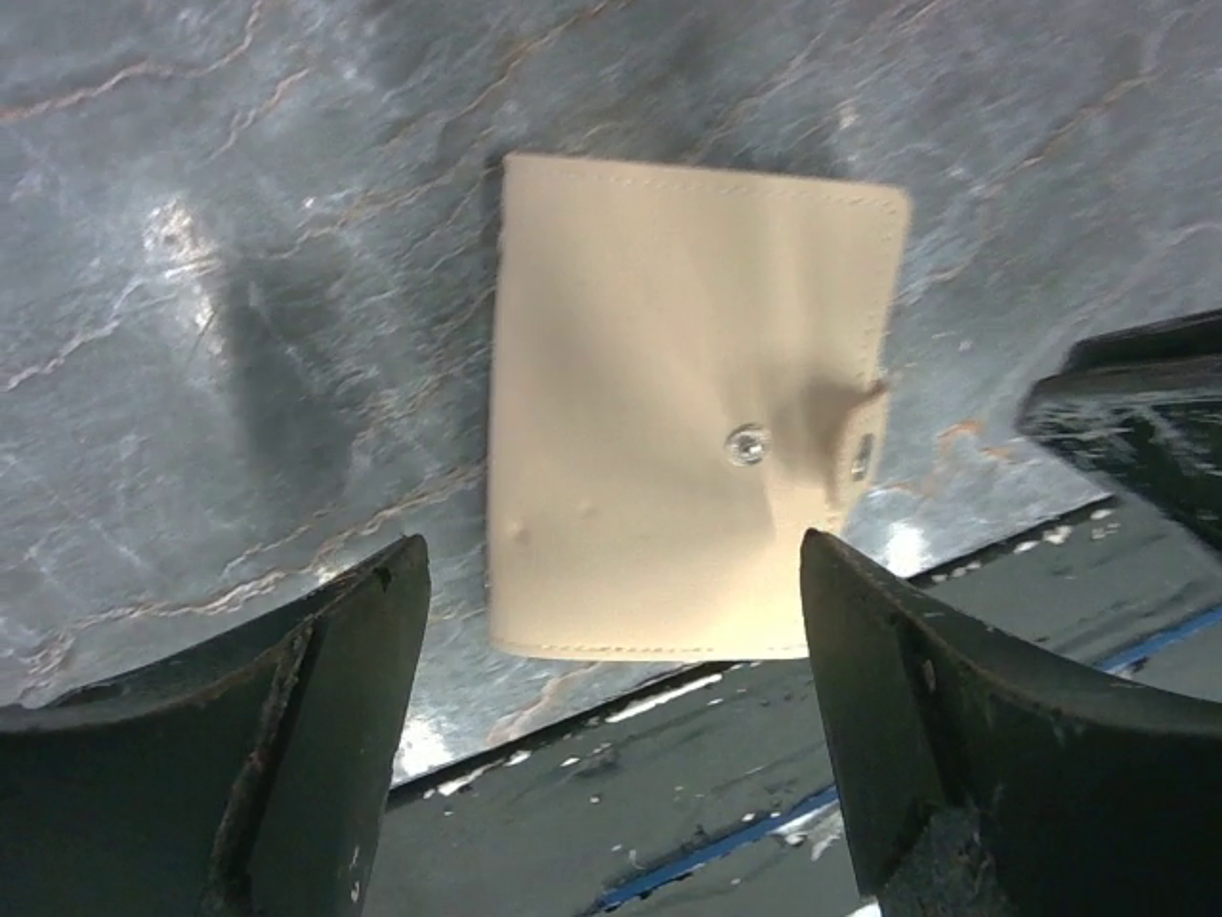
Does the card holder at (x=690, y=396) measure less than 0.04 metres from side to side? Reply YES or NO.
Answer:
NO
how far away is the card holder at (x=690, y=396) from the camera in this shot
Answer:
~155 millimetres
